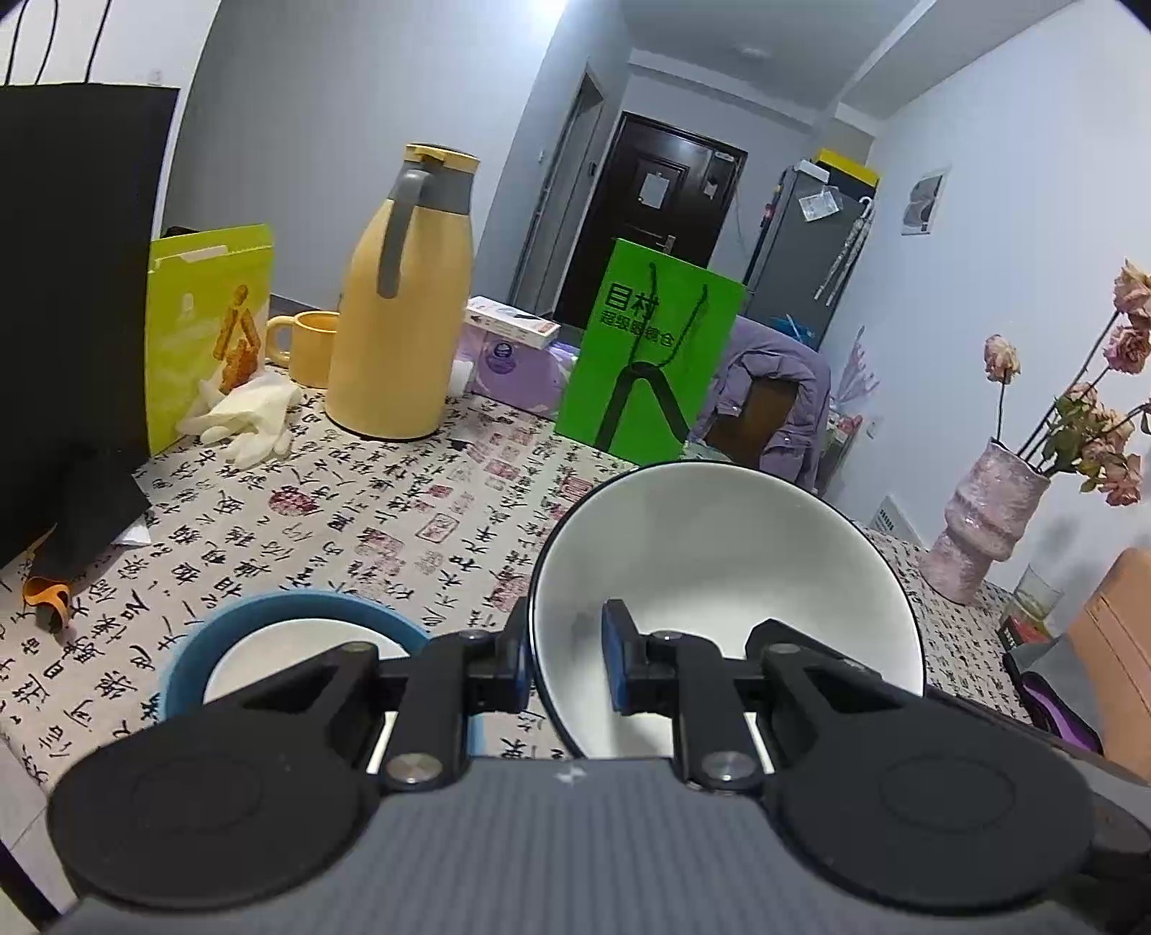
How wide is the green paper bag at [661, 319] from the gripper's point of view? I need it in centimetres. 17.3
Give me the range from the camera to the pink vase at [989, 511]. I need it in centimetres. 61.7
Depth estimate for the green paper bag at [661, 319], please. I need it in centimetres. 65.8
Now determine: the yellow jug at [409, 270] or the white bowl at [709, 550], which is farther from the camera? yellow jug
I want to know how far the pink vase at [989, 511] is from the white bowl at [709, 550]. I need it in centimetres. 71.9
